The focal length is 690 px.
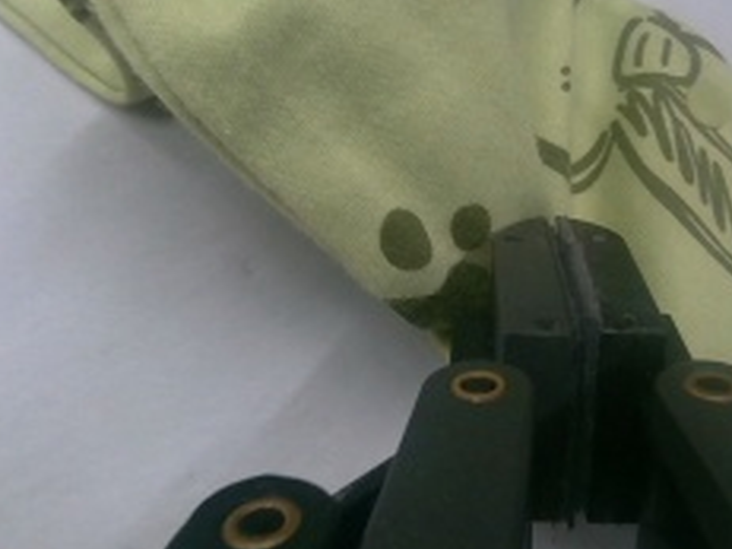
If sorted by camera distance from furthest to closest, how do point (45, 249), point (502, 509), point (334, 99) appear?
1. point (45, 249)
2. point (334, 99)
3. point (502, 509)

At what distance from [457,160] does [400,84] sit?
0.013m

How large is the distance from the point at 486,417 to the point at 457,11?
5.8cm

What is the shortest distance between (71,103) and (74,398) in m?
0.053

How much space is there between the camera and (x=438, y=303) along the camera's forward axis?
97 millimetres

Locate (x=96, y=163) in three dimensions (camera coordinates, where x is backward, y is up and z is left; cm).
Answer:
(-12.2, 1.8, 4.4)

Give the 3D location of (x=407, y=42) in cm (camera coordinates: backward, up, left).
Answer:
(-9.3, 3.1, -0.6)

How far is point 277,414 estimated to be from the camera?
10.5 cm

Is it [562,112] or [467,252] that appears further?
[562,112]

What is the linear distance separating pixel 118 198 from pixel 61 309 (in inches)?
0.79

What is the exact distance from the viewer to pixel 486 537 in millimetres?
53

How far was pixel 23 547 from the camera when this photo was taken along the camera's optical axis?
0.316ft

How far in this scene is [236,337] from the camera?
110 mm

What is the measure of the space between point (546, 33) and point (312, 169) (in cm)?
7.0

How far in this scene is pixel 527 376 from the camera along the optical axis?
0.261ft

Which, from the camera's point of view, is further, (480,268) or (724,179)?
(724,179)

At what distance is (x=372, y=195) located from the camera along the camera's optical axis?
94 mm

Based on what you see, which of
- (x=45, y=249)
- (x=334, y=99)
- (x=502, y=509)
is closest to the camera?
(x=502, y=509)

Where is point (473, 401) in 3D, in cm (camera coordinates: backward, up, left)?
(-7.1, -1.3, -1.1)

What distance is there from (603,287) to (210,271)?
62 millimetres

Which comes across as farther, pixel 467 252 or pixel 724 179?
pixel 724 179

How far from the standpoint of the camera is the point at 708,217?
11.5cm

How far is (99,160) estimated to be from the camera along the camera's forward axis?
0.123m
